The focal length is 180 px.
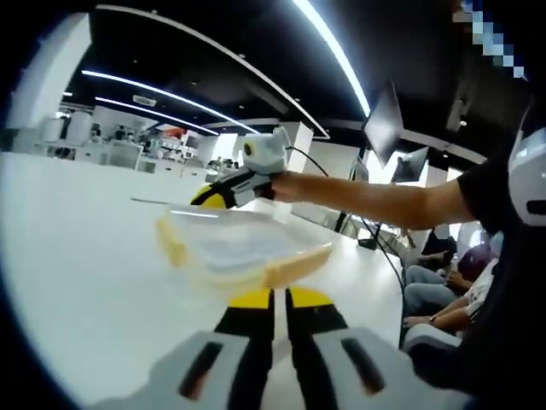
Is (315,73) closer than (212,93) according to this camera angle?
Yes

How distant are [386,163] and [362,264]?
97.9cm

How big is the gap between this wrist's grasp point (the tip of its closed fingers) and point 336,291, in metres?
0.19

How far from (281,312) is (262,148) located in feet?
0.80

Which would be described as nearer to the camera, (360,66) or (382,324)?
(382,324)

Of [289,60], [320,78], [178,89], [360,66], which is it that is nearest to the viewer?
[360,66]

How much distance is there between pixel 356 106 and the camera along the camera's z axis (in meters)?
2.96

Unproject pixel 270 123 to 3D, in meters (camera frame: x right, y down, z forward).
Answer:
(-0.194, -2.372, 4.885)

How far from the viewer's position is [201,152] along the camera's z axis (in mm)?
5205

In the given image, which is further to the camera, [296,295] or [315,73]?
[315,73]

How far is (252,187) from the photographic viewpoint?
292mm

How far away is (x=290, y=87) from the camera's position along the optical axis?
293.3 centimetres

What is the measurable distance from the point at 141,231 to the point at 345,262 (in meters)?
0.45

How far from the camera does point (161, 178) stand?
0.79m

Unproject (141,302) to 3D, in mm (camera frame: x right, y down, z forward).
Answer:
(-128, 92, 114)

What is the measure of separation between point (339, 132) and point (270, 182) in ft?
16.56

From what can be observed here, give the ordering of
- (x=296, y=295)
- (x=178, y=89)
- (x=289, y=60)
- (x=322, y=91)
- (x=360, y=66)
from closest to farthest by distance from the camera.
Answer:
1. (x=296, y=295)
2. (x=360, y=66)
3. (x=289, y=60)
4. (x=322, y=91)
5. (x=178, y=89)

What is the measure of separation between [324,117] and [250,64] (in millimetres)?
2285

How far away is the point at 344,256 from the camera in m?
0.46

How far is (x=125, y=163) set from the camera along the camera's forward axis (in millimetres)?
1489

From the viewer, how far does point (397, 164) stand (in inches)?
61.66

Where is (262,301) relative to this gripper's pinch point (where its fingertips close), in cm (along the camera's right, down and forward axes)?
(-0.5, 0.3, -3.4)

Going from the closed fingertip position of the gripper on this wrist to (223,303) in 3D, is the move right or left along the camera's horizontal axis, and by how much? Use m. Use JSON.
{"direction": "left", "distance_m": 0.055}

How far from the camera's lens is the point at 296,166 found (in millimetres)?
4681

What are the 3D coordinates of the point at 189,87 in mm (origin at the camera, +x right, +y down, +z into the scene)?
(-2044, -2753, 3203)

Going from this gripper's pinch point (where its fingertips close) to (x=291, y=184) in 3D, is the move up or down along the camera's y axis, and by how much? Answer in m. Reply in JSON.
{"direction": "up", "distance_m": 0.086}

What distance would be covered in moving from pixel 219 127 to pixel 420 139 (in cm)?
568.6
